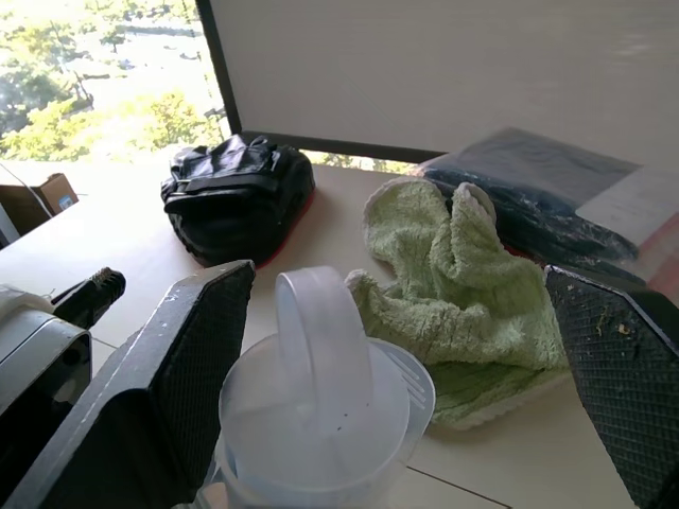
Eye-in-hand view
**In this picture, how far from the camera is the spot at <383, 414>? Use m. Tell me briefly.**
The spot at <383, 414> is at a depth of 0.078 m.

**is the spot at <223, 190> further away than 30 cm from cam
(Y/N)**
Y

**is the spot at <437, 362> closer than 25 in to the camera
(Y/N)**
Y

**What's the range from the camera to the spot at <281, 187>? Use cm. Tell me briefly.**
Seen from the camera, the spot at <281, 187> lies at a depth of 49.0 cm.

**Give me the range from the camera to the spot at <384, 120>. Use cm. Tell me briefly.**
The spot at <384, 120> has a depth from the camera of 76.5 cm.

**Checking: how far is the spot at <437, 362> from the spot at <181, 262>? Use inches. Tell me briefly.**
Going straight from the spot at <437, 362> to the spot at <181, 262> covers 13.0 in.

